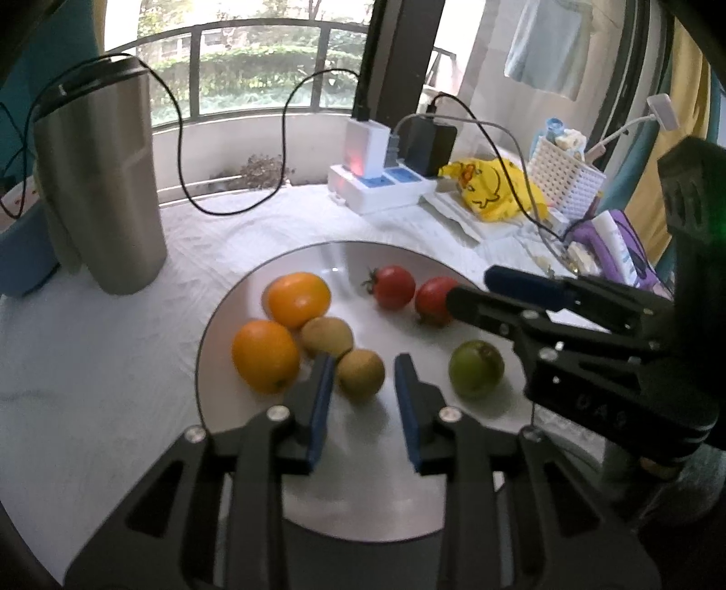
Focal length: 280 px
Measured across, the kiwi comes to 2.5 cm.
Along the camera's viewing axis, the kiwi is 12.3 cm out.
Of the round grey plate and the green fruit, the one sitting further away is the green fruit.
